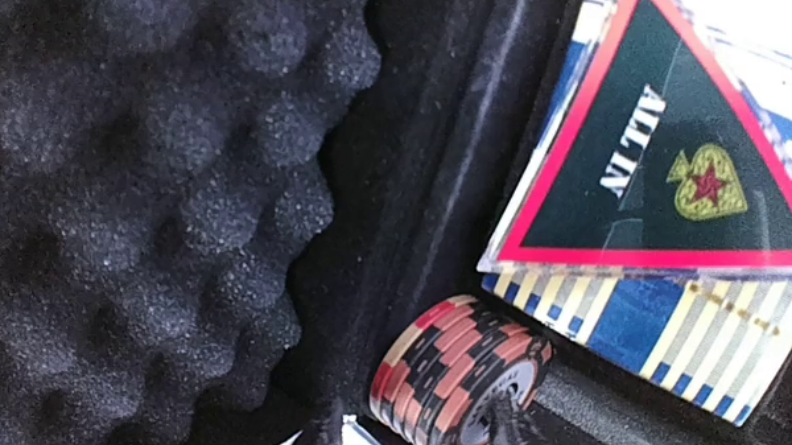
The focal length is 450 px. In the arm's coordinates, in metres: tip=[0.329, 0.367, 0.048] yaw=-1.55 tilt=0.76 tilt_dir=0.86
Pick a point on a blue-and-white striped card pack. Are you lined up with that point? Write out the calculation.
Blue-and-white striped card pack: pixel (673, 324)
Going straight down, the gripper lands at: (417, 419)
Gap right in the picture: about 0.053 m
Gap up in the picture: about 0.025 m
Picture right, in the arm's axes = (cos(yaw), sin(yaw)) = (cos(-1.55), sin(-1.55)) = (0.021, -1.000)
Picture up, in the arm's axes = (-sin(yaw), cos(yaw)) = (1.000, 0.021)
Move = gap right * picture right + gap up * picture up = 0.053 * (0.021, -1.000) + 0.025 * (1.000, 0.021) = (0.026, -0.052) m
Goal = tip + move = (0.329, 0.367) + (0.026, -0.052) = (0.355, 0.315) m
Length of the move = sqrt(0.026^2 + (-0.052)^2) = 0.058 m
Lined up (within 0.02 m)? 0.058 >= 0.02, so no
